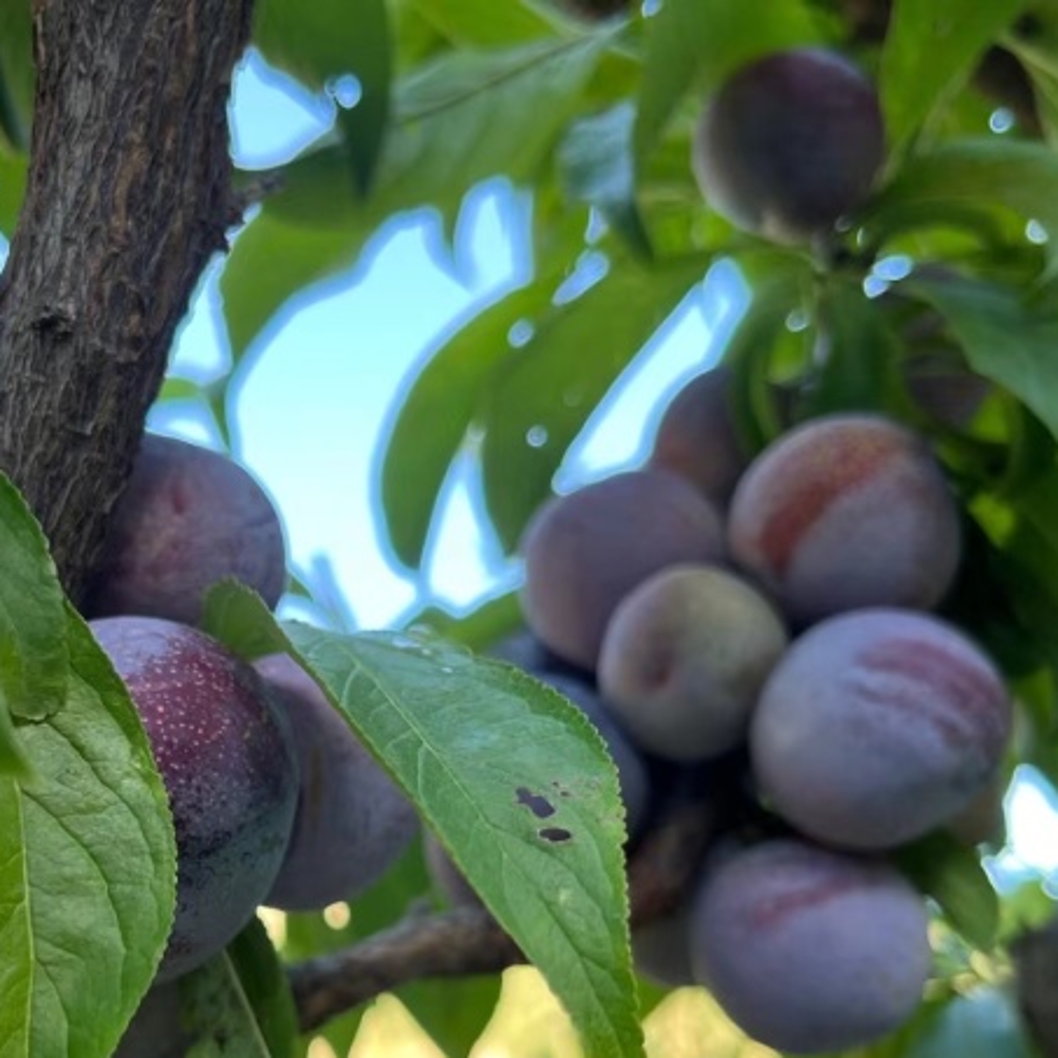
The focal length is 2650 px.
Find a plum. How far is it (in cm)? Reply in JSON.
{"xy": [211, 776], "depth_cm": 35.6}
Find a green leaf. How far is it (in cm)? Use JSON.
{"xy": [31, 944], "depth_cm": 30.8}
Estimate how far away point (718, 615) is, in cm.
49.4
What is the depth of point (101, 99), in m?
0.368
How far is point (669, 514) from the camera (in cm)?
52.4
